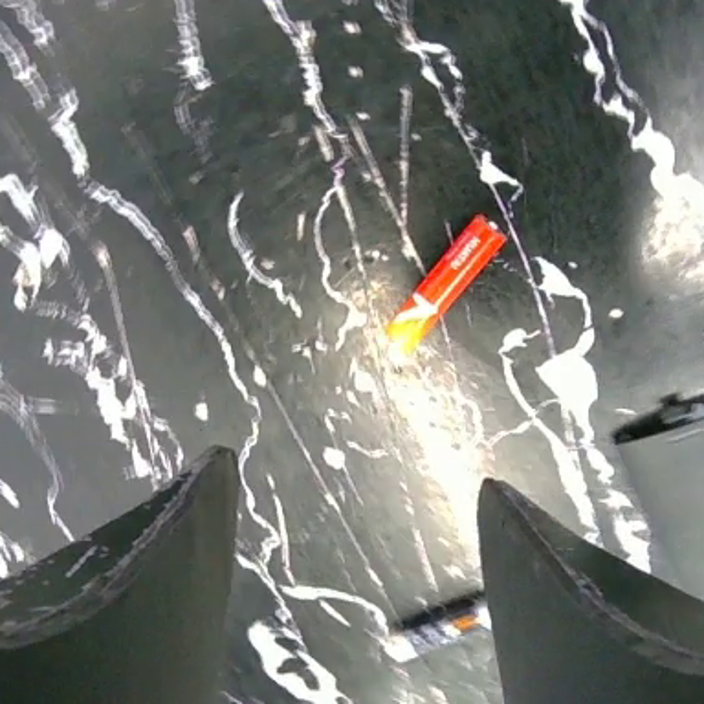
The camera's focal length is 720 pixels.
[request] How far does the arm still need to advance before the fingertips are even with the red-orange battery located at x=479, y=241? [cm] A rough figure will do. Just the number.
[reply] 8
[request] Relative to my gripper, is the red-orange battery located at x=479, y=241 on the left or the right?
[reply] right
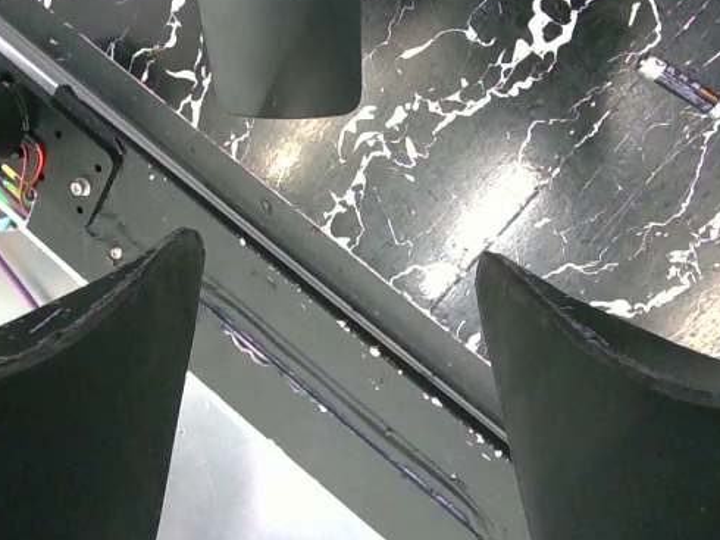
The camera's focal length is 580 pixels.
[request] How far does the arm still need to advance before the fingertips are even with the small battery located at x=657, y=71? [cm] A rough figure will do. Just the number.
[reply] 14
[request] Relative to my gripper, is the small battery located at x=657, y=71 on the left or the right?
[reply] right
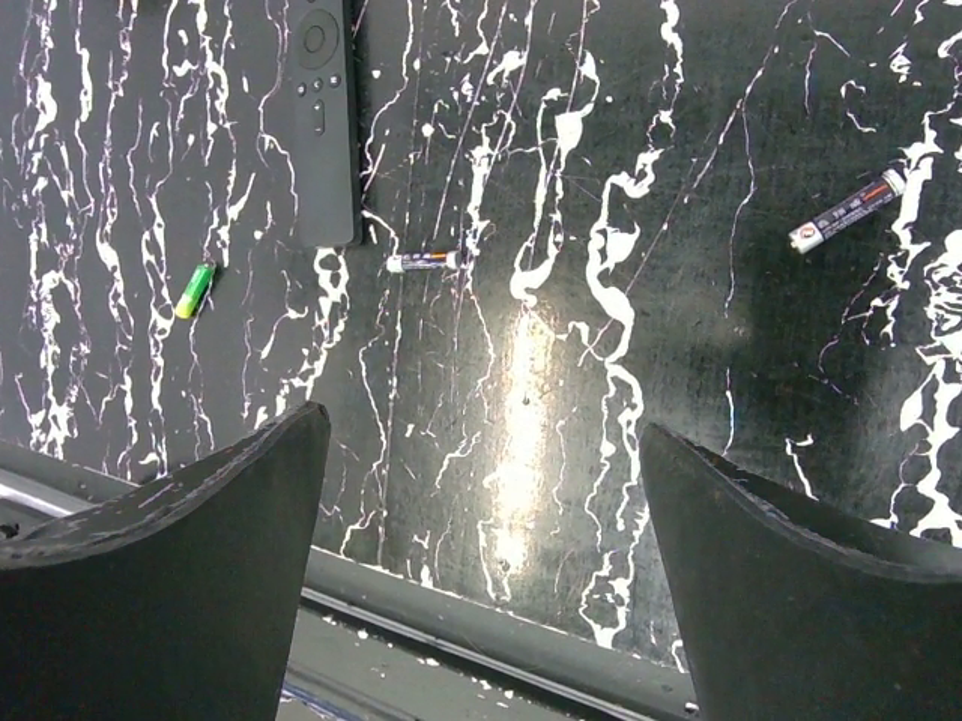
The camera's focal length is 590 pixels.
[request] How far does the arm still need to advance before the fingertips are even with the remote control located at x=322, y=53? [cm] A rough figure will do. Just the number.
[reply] 27
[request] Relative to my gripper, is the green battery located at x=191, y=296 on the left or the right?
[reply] left
